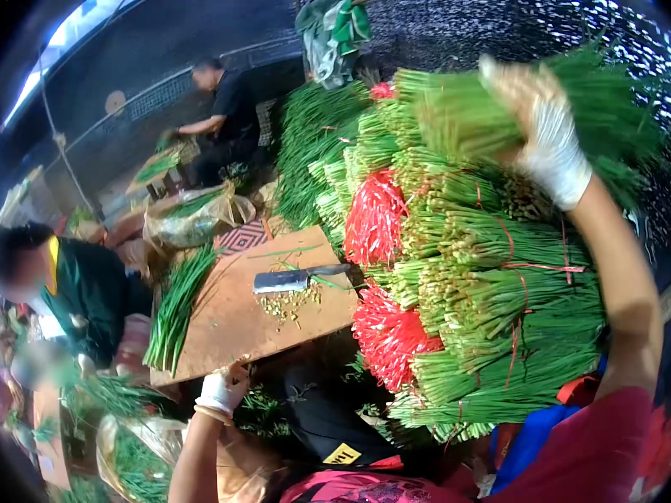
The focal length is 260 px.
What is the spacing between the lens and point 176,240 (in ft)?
4.396

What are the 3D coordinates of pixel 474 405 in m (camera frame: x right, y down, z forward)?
(0.254, 0.289, 0.365)

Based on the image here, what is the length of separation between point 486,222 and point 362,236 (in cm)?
29.9

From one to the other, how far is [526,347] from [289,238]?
75.6 cm

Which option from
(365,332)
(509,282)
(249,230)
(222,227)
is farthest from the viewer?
(222,227)

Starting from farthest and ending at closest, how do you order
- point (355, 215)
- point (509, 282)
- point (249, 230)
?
point (249, 230) > point (355, 215) > point (509, 282)

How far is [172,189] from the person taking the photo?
173.3cm

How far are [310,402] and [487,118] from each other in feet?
1.720

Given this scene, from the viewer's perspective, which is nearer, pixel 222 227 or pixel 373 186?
pixel 373 186

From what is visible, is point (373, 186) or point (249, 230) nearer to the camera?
point (373, 186)

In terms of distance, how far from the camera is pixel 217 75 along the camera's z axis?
1266mm

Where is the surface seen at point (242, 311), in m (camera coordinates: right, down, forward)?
(-0.264, 0.167, 0.681)

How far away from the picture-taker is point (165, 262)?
4.551 feet

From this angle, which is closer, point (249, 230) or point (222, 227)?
point (249, 230)

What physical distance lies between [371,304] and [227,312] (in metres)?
0.415

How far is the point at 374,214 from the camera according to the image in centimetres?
56.3

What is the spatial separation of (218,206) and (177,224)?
29.3cm

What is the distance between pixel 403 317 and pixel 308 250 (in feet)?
1.330

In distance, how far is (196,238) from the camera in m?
1.375

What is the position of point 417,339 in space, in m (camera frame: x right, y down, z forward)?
(0.157, 0.173, 0.464)

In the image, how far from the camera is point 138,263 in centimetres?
130.0

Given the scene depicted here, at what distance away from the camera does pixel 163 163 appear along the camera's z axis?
160.7 centimetres

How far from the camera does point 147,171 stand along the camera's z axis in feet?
5.040
